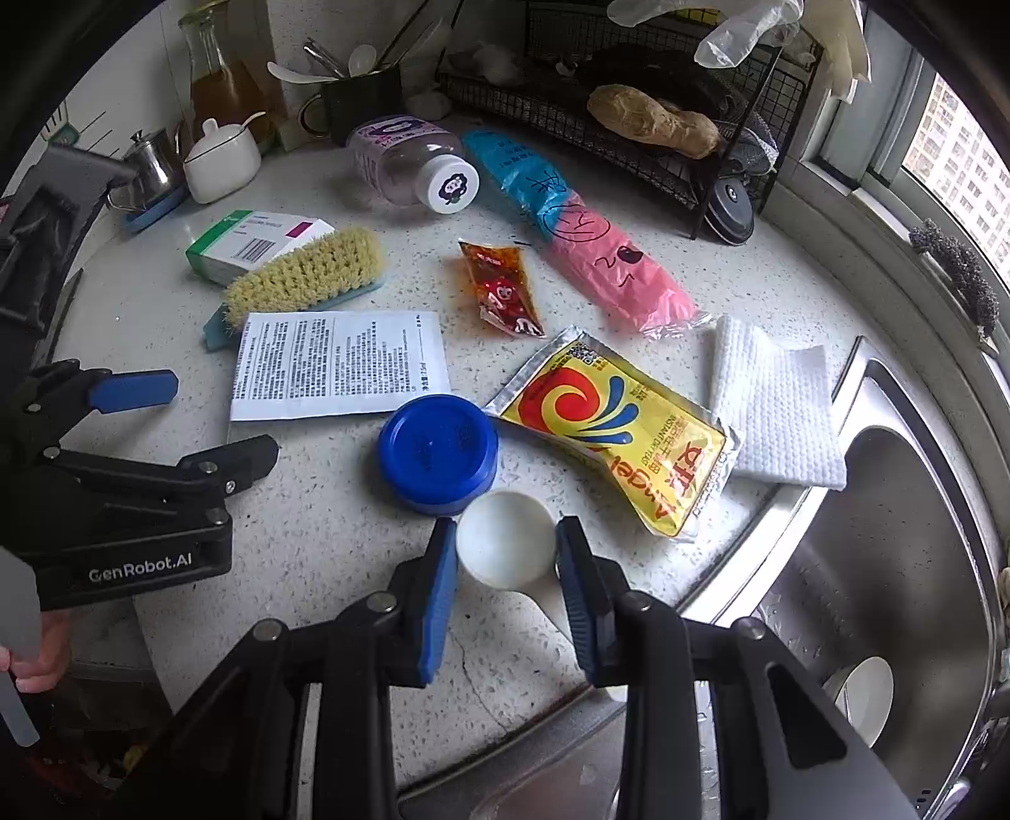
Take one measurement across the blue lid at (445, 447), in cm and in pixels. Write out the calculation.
True span ≈ 4.3 cm
Edges: (393, 491), (485, 414)
Span in pixels = √((485 - 393)² + (491 - 414)²) = 120 px
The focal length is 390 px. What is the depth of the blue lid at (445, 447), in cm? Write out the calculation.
Distance from the camera = focal length · true span / span in pixels = 390 · 4.3 / 120 = 14.0 cm
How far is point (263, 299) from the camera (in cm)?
16.0
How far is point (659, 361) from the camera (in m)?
0.181
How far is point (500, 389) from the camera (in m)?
0.170
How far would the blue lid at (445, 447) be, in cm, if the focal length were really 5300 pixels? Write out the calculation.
Distance from the camera = focal length · true span / span in pixels = 5300 · 4.3 / 120 = 189.9 cm
